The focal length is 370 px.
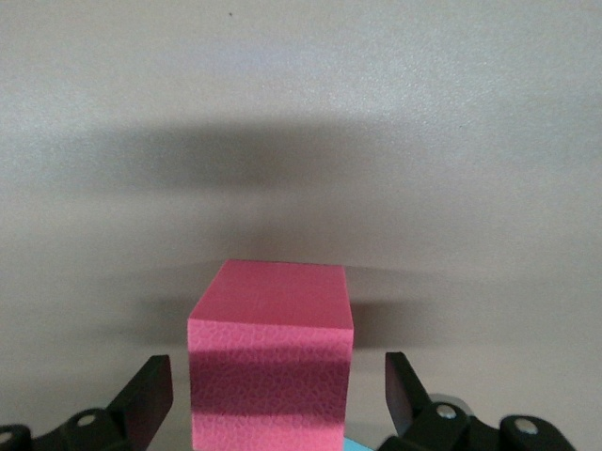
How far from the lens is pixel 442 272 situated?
17.9cm

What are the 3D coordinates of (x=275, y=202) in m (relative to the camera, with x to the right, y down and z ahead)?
(-0.013, -0.012, 0.174)

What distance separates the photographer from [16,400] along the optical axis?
21.2 cm

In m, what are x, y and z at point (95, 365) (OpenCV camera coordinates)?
(-0.117, 0.078, 0.203)

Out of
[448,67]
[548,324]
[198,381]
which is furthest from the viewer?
[548,324]

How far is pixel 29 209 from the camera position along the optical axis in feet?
0.593

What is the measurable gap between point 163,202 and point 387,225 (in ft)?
0.357

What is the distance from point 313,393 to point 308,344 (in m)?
0.020

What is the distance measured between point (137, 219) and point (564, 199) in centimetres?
20.4

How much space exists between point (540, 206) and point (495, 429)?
0.359ft

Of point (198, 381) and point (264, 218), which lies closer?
point (198, 381)

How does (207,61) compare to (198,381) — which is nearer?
(198,381)

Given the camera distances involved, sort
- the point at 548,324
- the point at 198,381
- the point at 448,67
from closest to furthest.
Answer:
the point at 198,381 → the point at 448,67 → the point at 548,324

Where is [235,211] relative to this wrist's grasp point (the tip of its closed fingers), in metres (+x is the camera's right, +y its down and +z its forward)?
(-0.022, -0.067, 0.012)

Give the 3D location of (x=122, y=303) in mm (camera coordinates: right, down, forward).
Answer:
(-96, 41, 192)

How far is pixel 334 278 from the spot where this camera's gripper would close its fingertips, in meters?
0.044

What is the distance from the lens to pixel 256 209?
0.175 m

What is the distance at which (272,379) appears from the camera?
13.2 cm

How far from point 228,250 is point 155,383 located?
6.9cm

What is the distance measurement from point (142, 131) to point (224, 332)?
0.335 feet

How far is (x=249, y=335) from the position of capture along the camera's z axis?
0.419 feet

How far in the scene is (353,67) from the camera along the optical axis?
15.7 centimetres

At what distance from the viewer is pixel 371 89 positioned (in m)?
0.159

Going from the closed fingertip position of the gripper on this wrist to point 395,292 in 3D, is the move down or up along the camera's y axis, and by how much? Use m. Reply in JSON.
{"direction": "up", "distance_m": 0.027}

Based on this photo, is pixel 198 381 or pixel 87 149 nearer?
pixel 198 381

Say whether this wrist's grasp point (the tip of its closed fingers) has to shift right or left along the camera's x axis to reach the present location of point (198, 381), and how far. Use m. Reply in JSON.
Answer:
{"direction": "left", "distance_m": 0.028}

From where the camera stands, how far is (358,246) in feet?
0.583
